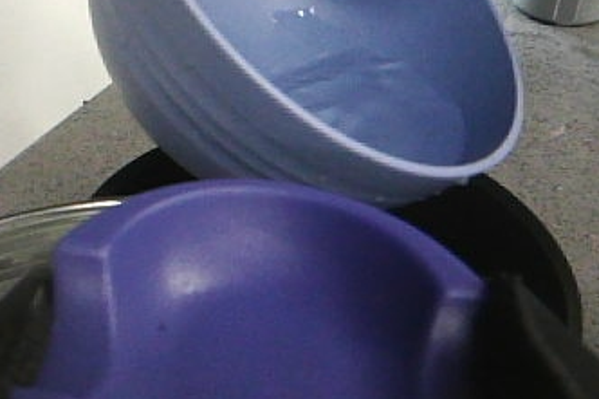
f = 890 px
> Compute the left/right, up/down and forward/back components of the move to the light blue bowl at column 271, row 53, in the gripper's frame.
Right: 2 millimeters / down: 28 millimeters / forward: 201 millimeters.
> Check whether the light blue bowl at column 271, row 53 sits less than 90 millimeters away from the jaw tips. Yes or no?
No.
